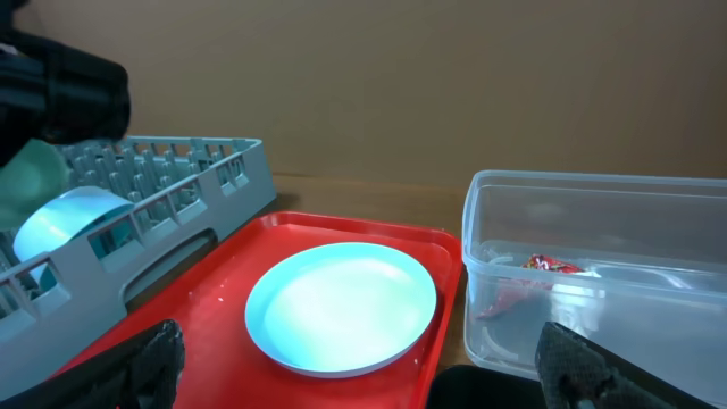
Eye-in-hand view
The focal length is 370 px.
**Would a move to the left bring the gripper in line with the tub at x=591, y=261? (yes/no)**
no

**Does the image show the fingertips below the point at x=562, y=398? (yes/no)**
No.

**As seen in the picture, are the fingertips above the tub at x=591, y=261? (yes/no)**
No.

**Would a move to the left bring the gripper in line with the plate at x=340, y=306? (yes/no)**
yes

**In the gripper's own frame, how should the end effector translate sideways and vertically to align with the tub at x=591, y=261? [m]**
To line the gripper up with the tub at x=591, y=261 in its own frame, it should move 0.249 metres right and 0.151 metres down.

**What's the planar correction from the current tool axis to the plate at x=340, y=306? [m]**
It's 0.022 metres left and 0.177 metres down in the gripper's frame.

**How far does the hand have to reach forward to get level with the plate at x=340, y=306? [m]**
Something like 0.223 metres.

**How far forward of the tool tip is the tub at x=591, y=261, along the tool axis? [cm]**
The tub at x=591, y=261 is 26.5 centimetres ahead.

